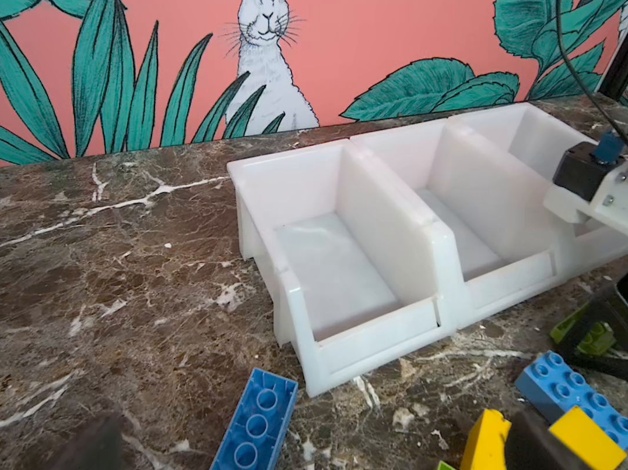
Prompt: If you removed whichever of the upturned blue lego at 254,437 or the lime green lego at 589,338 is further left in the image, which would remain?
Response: the lime green lego

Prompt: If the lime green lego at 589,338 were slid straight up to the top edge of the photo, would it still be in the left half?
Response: no

